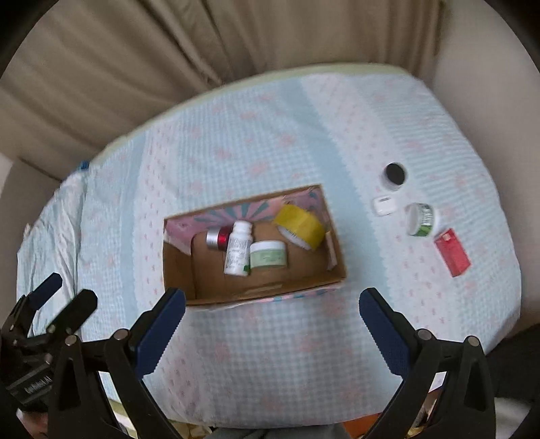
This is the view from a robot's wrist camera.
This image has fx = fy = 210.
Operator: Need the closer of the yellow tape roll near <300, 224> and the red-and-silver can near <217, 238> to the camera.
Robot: the yellow tape roll
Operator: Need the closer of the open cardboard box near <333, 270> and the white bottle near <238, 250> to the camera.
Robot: the open cardboard box
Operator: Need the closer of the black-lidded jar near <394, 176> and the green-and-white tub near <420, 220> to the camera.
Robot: the green-and-white tub
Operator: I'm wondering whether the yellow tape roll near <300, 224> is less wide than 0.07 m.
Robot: no
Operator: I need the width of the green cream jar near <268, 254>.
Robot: approx. 0.067 m
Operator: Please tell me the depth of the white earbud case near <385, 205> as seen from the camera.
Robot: approx. 0.396 m
